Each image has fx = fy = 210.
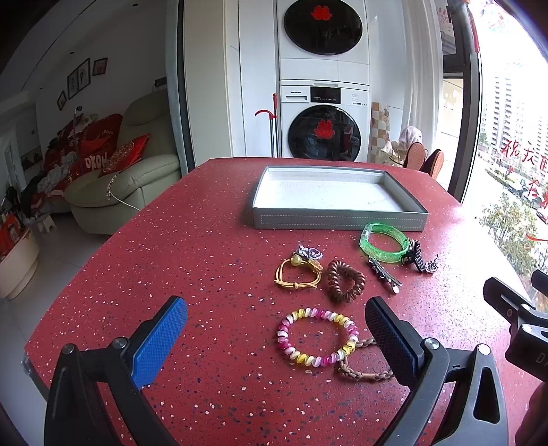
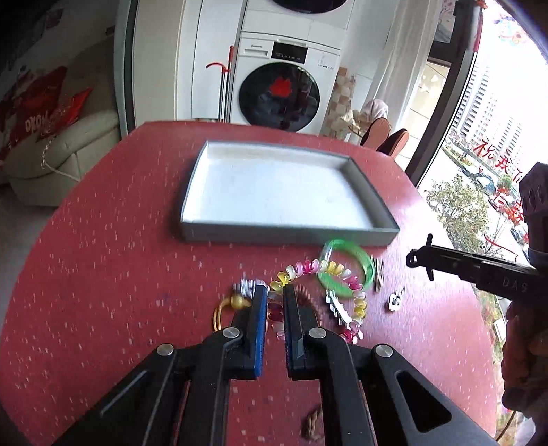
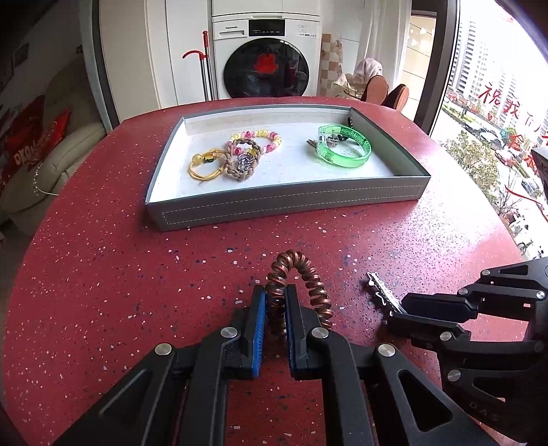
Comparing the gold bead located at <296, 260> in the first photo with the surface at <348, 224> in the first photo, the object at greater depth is the surface at <348, 224> in the first photo.
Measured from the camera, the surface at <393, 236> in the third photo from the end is 29.3cm away.
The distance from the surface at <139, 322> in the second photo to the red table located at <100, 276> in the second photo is 8.1cm.
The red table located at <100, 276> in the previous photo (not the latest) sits 18.1cm from the camera.
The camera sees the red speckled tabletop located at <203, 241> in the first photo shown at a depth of 30.6cm.
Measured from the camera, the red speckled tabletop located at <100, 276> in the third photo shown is 14.6cm away.
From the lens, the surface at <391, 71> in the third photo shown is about 81.3cm away.
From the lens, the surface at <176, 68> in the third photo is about 92.2cm away.
